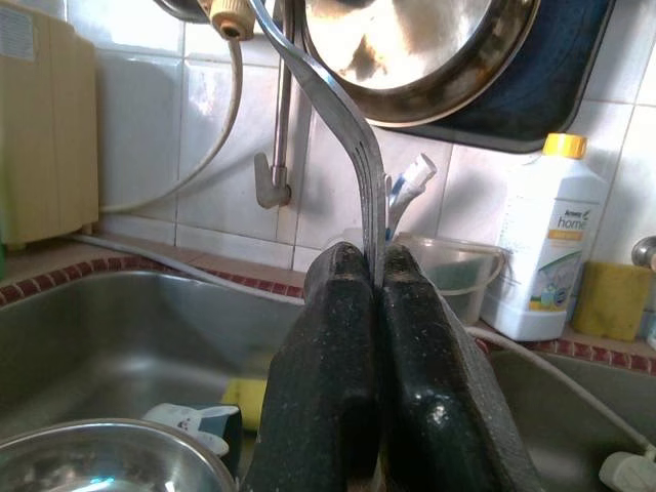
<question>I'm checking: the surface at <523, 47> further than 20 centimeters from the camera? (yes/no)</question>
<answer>yes</answer>
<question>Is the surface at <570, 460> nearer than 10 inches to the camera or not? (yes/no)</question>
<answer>no</answer>
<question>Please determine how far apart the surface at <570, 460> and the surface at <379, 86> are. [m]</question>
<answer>0.480 meters</answer>
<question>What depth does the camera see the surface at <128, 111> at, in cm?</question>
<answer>60.2 centimeters</answer>
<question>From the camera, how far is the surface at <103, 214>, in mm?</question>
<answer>638 millimeters</answer>
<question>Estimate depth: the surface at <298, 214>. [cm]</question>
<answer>58.4 centimeters</answer>
